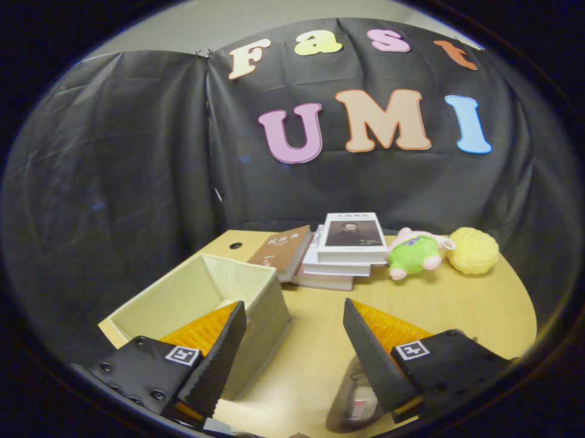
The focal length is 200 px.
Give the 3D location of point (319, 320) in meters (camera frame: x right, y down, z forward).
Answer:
(0.056, 0.243, 0.366)

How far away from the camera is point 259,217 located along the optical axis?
1.091 metres

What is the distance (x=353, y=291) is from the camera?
0.435 m

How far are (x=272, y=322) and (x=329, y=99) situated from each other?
0.907m

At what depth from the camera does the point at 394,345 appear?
7.2 centimetres

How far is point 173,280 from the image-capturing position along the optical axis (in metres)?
0.327

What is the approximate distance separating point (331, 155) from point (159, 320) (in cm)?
86.8

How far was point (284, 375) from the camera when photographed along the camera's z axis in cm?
24.1

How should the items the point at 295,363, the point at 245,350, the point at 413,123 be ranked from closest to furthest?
the point at 245,350
the point at 295,363
the point at 413,123

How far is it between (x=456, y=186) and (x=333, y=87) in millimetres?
701

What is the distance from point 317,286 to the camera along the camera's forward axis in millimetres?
463

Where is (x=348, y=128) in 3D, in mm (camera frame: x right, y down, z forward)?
(228, -432, 728)

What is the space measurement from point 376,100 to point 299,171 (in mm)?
516

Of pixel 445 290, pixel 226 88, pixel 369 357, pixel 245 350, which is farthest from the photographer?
pixel 226 88

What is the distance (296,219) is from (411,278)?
66.2 centimetres

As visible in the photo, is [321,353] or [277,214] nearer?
[321,353]

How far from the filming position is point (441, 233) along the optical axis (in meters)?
0.706

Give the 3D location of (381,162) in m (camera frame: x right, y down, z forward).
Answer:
(0.362, -0.270, 0.731)

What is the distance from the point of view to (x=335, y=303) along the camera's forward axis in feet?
1.329

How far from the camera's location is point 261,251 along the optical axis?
63.4 centimetres

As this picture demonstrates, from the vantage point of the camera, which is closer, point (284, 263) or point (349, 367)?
point (349, 367)

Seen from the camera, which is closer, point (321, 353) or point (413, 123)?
point (321, 353)

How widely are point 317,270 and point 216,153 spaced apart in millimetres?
917
